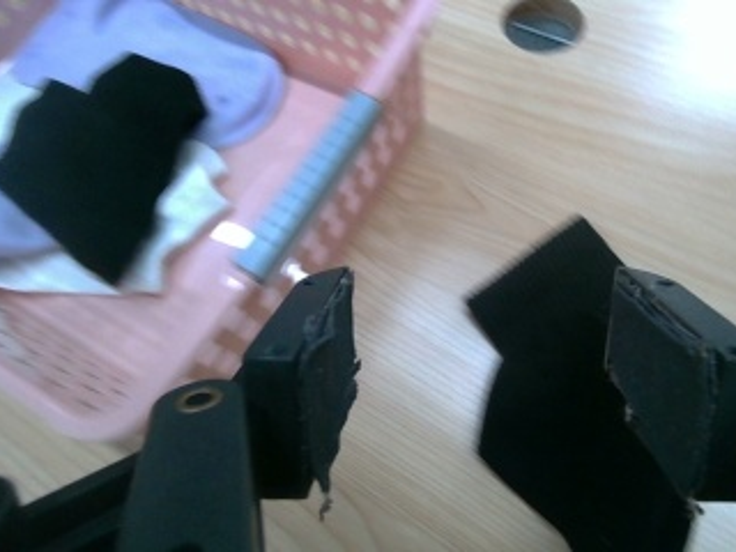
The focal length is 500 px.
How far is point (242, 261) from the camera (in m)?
0.16
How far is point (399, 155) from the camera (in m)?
0.27
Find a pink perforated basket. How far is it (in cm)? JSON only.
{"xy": [125, 350], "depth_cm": 24.0}
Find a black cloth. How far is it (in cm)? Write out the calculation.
Location: (81, 169)
Endpoints: (47, 231), (155, 63)
Apparent span = sqrt((155 - 47)**2 + (231 - 63)**2) = 200 px
Actual span ~ 11.1 cm
Depth = focal length * actual span / apparent span = 500 * 11.1 / 200 = 27.8 cm
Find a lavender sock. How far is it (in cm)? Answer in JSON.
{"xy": [104, 28], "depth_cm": 30.9}
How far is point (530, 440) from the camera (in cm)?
21.4
